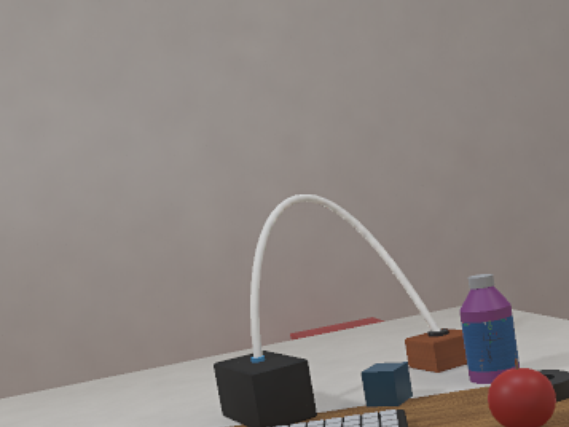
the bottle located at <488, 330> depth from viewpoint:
88.5 centimeters
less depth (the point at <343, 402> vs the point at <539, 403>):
the point at <539, 403>
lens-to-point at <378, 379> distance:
86.2 centimeters
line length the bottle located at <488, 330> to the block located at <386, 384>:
13.8 centimeters
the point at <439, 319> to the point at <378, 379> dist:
56.5 centimeters
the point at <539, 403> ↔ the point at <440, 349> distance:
31.0 centimeters
